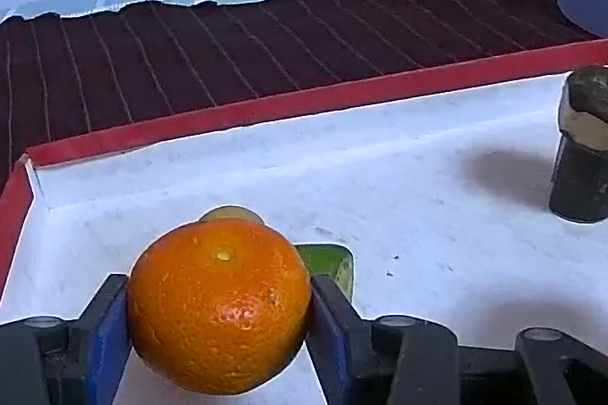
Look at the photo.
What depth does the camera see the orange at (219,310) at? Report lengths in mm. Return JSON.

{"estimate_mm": 127}

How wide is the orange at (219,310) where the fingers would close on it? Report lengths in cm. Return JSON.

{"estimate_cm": 4.0}

